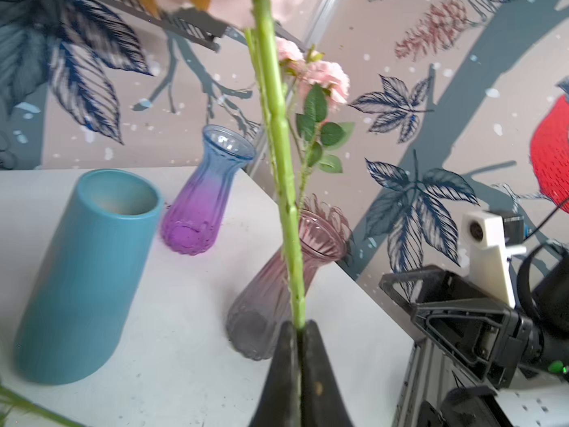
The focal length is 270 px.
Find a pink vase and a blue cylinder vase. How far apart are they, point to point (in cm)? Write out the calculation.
Pink vase: pixel (259, 310), depth ≈ 40.5 cm
Blue cylinder vase: pixel (69, 331), depth ≈ 26.2 cm
Gap in the image plane ≈ 16.9 cm
Depth gap = 40.5 - 26.2 = 14.3 cm
Distance = √(gap in the image plane² + depth gap²) = √(16.9² + 14.3²) = 22.1 cm
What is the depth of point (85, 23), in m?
0.462
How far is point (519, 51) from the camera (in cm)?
57.6
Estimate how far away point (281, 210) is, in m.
0.078
